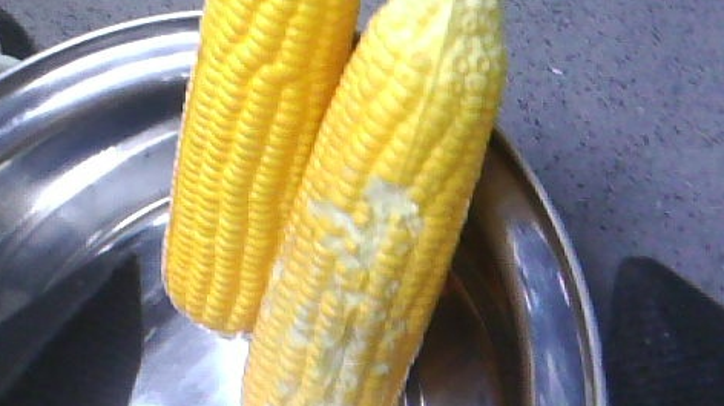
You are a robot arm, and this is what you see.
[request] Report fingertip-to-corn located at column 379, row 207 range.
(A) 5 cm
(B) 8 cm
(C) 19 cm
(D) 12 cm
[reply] B
